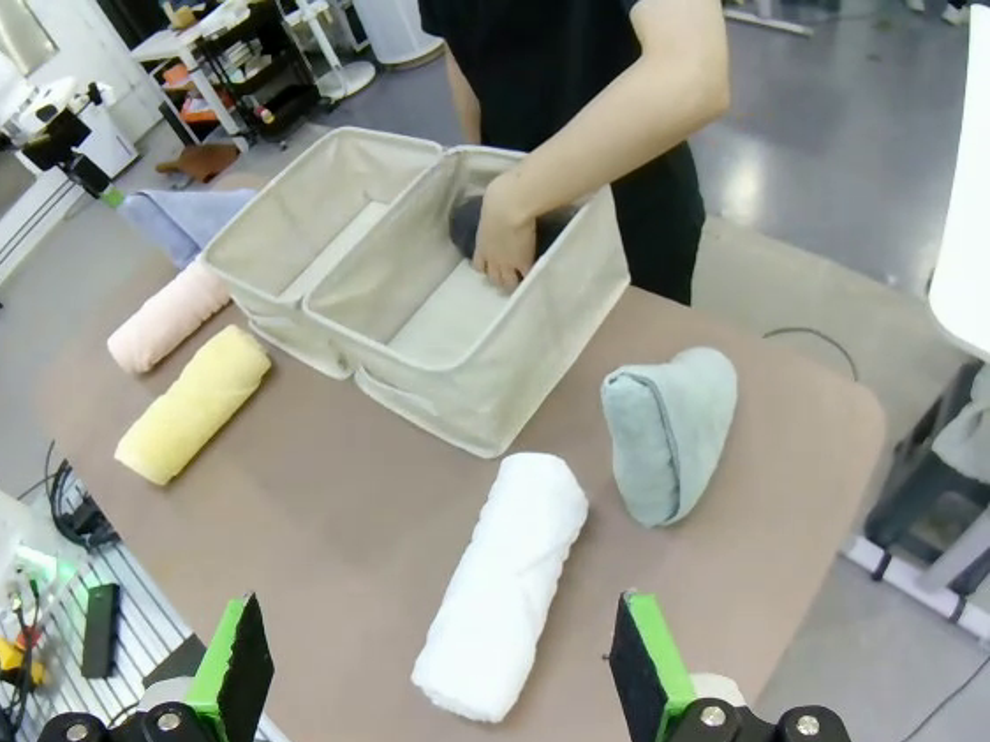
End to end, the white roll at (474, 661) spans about 8.6 inches.
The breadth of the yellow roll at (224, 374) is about 3.1 inches.
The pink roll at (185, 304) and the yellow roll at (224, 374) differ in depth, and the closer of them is the yellow roll.
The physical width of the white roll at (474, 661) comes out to 3.1 inches.
